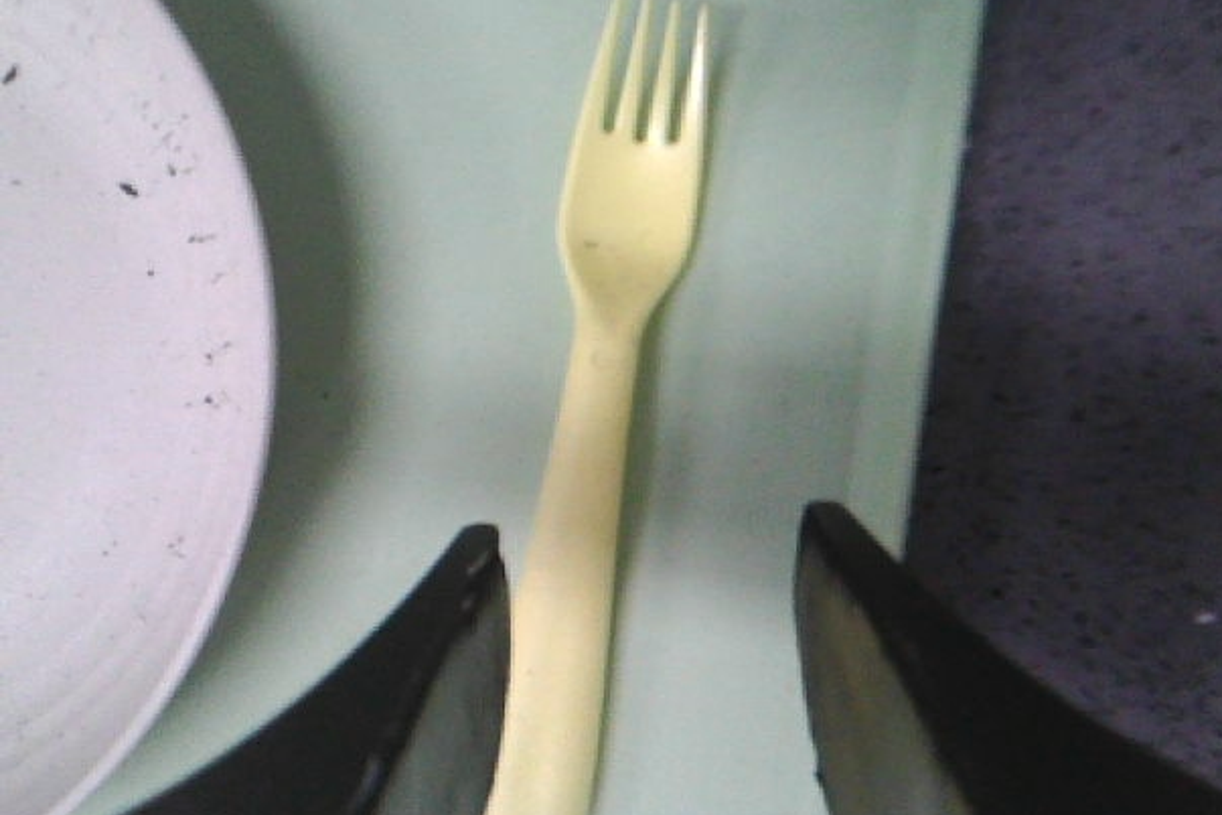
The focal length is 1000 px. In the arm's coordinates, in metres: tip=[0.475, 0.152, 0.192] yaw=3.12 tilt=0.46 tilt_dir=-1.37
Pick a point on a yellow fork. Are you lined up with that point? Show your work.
Yellow fork: pixel (629, 209)
Going straight down, the gripper lands at: (706, 521)
Gap right in the picture ≈ -0.011 m
Gap up in the picture ≈ 0.058 m
Picture right, in the arm's axes = (cos(yaw), sin(yaw)) = (cos(3.12), sin(3.12)) = (-1.000, 0.022)
Picture up, in the arm's axes = (-sin(yaw), cos(yaw)) = (-0.022, -1.000)
Move = gap right × picture right + gap up × picture up = -0.011 × (-1.000, 0.022) + 0.058 × (-0.022, -1.000) = (0.010, -0.058) m
New position = tip + move = (0.475, 0.152) + (0.010, -0.058) = (0.485, 0.094) m
Length of the move = √(0.010² + (-0.058)²) = 0.059 m
Lined up (within 0.02 m)? 0.059 ≥ 0.02, so no
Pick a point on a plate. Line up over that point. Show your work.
Plate: pixel (132, 258)
Going straight down, the gripper lands at: (706, 521)
Gap right in the picture ≈ -0.105 m
Gap up in the picture ≈ 0.052 m
Picture right, in the arm's axes = (cos(yaw), sin(yaw)) = (cos(3.12), sin(3.12)) = (-1.000, 0.022)
Picture up, in the arm's axes = (-sin(yaw), cos(yaw)) = (-0.022, -1.000)
Move = gap right × picture right + gap up × picture up = -0.105 × (-1.000, 0.022) + 0.052 × (-0.022, -1.000) = (0.104, -0.054) m
New position = tip + move = (0.475, 0.152) + (0.104, -0.054) = (0.579, 0.098) m
Length of the move = √(0.104² + (-0.054)²) = 0.117 m
Lined up before the move (within 0.02 m)? 0.117 ≥ 0.02, so no
